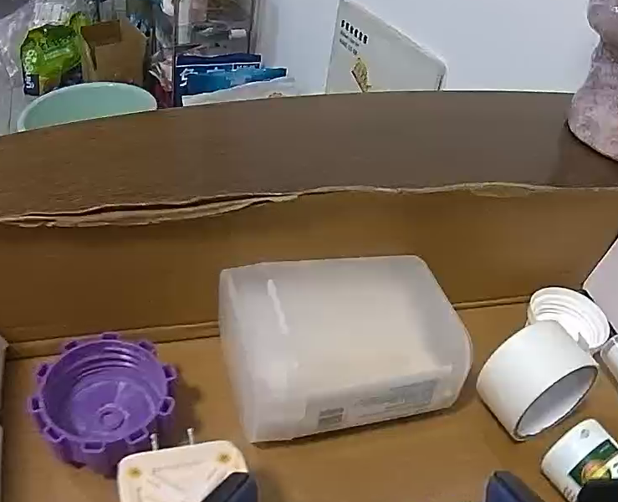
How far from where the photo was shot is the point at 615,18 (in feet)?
1.36

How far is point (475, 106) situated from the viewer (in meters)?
0.51

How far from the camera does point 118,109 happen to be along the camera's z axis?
5.821 feet

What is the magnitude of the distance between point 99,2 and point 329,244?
251.1 cm

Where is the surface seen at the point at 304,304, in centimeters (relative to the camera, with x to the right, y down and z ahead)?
(-0.2, 1.9, 22.3)

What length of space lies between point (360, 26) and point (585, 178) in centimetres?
96.7

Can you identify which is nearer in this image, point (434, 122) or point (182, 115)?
point (182, 115)

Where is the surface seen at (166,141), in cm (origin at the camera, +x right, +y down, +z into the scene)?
(-9.4, -7.3, 40.1)

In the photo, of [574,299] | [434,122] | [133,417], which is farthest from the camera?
[434,122]

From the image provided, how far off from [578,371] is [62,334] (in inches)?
8.17

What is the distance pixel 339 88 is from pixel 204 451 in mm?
1299

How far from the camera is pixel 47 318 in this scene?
0.767 feet

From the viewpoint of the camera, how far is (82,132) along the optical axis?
404 mm

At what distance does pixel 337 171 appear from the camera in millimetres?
392

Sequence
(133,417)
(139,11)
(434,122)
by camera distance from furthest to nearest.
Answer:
(139,11) > (434,122) > (133,417)

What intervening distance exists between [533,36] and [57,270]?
2.719 ft

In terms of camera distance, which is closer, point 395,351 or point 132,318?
point 395,351

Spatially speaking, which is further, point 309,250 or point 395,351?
point 309,250

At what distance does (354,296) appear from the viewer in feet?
0.76

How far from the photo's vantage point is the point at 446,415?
241 millimetres

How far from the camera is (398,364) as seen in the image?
0.21m

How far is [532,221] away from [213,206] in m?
0.14

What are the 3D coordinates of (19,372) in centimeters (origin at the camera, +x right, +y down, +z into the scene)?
(-11.9, 4.6, 23.3)
